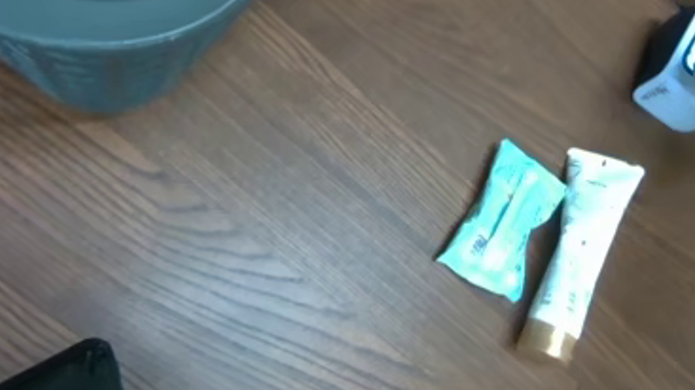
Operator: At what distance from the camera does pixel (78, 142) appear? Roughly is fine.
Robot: 18 inches.
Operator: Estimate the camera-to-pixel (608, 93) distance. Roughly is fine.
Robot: 25 inches.
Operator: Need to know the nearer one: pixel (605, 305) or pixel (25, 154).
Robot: Pixel (25, 154).
